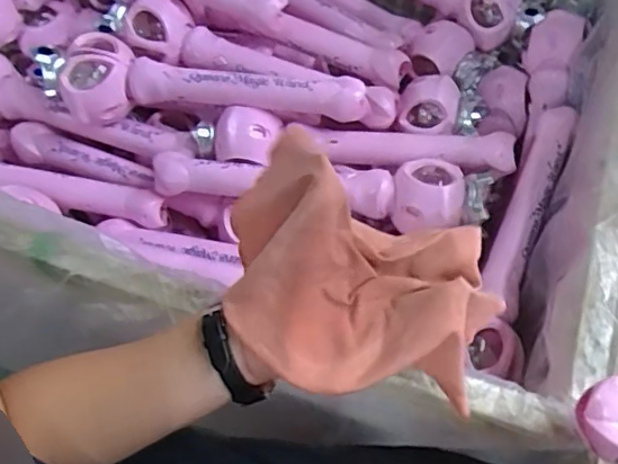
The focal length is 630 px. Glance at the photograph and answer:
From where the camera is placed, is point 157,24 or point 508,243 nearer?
point 508,243

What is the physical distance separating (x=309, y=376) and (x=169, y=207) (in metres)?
0.426

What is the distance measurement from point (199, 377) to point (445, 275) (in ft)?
0.527

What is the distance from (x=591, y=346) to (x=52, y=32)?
711 millimetres

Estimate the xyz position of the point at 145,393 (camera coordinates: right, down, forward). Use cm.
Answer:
(-9.9, 9.8, 38.7)

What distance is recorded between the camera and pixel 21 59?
0.837m

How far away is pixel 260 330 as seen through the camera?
369 millimetres

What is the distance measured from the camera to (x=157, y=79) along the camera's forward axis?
696 mm

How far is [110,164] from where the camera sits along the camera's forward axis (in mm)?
746

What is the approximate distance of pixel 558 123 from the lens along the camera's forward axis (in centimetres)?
67.7

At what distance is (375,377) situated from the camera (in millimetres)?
370

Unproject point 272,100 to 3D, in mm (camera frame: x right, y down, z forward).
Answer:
(-39, -144, 688)

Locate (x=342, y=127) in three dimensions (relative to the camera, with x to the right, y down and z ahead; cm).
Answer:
(3.8, -11.7, 70.4)

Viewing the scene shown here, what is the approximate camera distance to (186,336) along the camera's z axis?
38.8cm

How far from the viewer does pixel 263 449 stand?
537 millimetres

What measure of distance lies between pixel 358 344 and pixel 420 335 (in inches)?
1.53

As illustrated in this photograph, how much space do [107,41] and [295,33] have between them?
217 mm

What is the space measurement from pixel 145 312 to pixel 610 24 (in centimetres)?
55.8

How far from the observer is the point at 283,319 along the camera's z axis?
0.366 meters

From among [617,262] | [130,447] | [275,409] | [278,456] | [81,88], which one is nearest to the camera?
[130,447]

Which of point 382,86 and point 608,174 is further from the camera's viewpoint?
point 382,86

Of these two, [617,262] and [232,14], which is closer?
[617,262]

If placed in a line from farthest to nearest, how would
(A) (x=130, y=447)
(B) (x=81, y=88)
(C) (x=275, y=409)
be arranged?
1. (B) (x=81, y=88)
2. (C) (x=275, y=409)
3. (A) (x=130, y=447)
